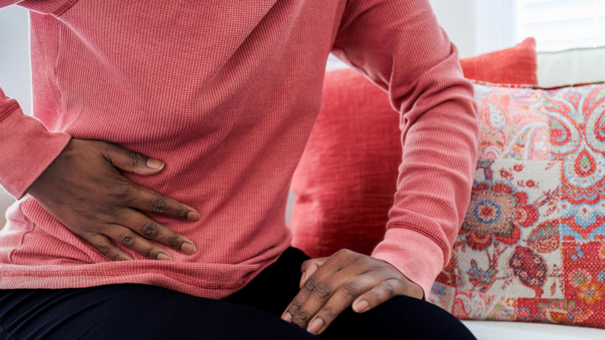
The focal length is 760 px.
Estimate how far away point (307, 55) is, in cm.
89.1
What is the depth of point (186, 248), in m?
0.799
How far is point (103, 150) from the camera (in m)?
0.785
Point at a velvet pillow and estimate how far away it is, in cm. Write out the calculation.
Position in the image: (365, 157)
Opposite edges: (292, 228), (532, 38)
Size in the image = sqrt((532 - 292)^2 + (228 - 38)^2) = 306 px
Actual size ≈ 47.0 cm
Distance = focal length * actual size / size in the image = 760 * 47.0 / 306 = 116.7 cm
